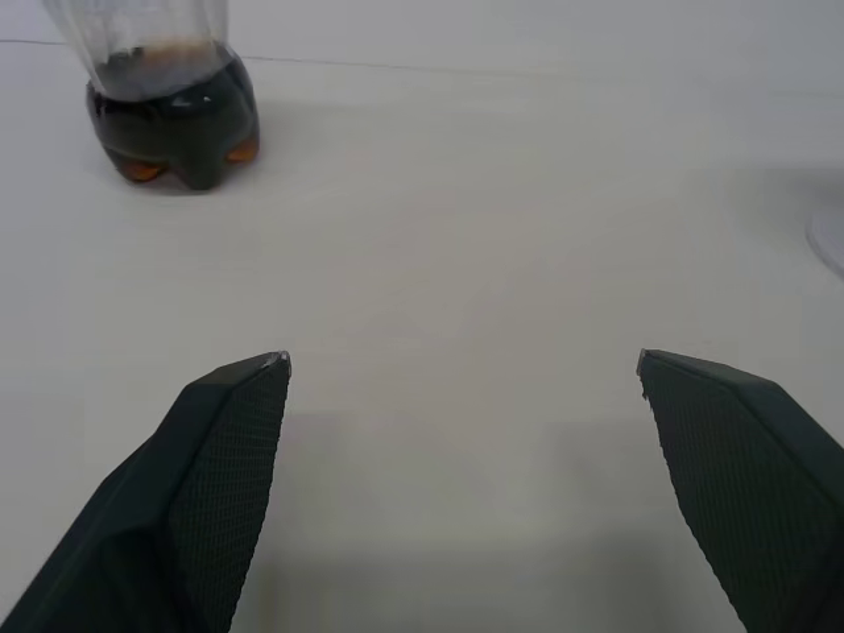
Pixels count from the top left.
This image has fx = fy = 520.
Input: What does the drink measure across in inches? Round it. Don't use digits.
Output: two inches
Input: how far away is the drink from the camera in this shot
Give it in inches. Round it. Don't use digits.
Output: seven inches
